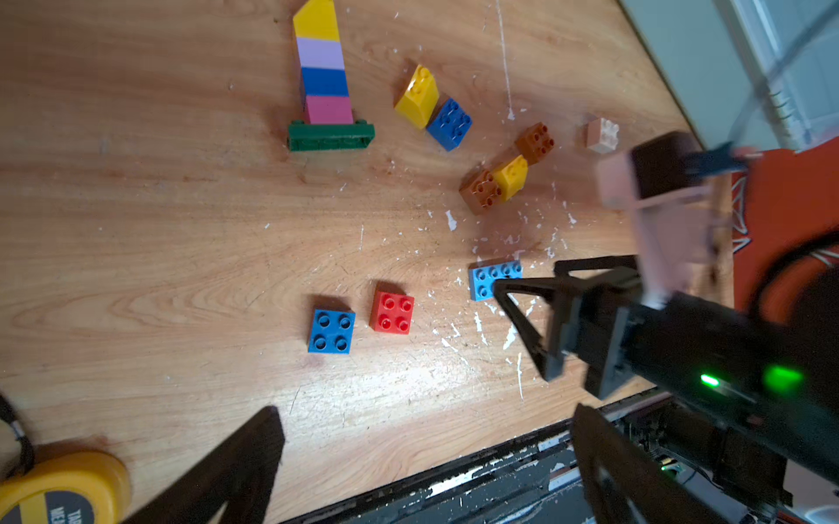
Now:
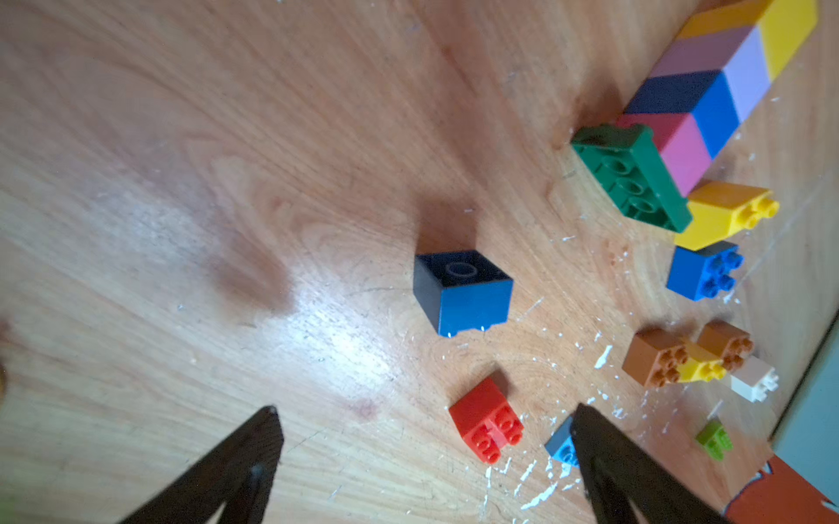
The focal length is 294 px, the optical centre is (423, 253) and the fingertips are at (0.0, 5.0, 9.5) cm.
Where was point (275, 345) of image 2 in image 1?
[229, 363]
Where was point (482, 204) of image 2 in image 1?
[271, 216]
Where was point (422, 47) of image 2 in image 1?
[173, 188]
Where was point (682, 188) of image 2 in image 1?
[347, 121]
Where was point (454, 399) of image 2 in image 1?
[367, 318]
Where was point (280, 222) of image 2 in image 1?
[179, 307]
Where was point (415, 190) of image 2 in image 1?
[229, 241]
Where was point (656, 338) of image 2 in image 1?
[471, 181]
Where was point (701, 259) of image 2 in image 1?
[435, 125]
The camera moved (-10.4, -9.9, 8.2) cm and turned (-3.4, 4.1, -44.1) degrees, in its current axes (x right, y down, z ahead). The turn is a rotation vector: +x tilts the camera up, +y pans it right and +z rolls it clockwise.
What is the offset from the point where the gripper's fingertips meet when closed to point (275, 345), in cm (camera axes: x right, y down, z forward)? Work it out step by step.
Match in image 1: (229, 363)
Lens distortion: small
Corrected for the turn = (229, 363) rotated by (3.4, -4.1, 44.1) degrees = (183, 170)
Disparity in y = 170 - 345 = -175 px
Pixels from centre = 170 - 253 = -83 px
Depth = (focal length * move down - pixels from centre * move ahead) / disparity = (294 * (-9.9) - (-83) * 8.2) / (-175) = (-2910.6 - (-680.6)) / (-175) = -2230 / (-175) = 12.7 cm
Right of the camera: about -6.4 cm
Down from the camera: about 3.7 cm
Offset = (right, down, depth) - fingertips = (-6.4, 3.7, 12.7) - (0.0, 5.0, 9.5) = (-6.4, -1.3, 3.2) cm
If I closed now, would that point be between the fingertips? no
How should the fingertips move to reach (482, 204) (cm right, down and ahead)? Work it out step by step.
Match in image 1: (271, 216)
Lens distortion: small
Corrected for the turn = (271, 216) rotated by (3.4, -4.1, 44.1) degrees = (322, 89)
Disparity in x = 322 - 482 = -160 px
Pixels from centre = 322 - 423 = -101 px
Depth = (focal length * move right - pixels from centre * move ahead) / disparity = (294 * (-10.4) - (-101) * 8.2) / (-160) = (-3057.6 - (-828.2)) / (-160) = -2229.4 / (-160) = 13.9 cm
Right of the camera = (x - centre x) * depth / focal length = (482 - 423) * 13.9 / 294 = 2.8 cm
Down from the camera = (y - centre y) * depth / focal length = (204 - 253) * 13.9 / 294 = -2.3 cm
Offset = (right, down, depth) - fingertips = (2.8, -2.3, 13.9) - (0.0, 5.0, 9.5) = (2.8, -7.3, 4.4) cm
If I closed now, would that point be between the fingertips? no
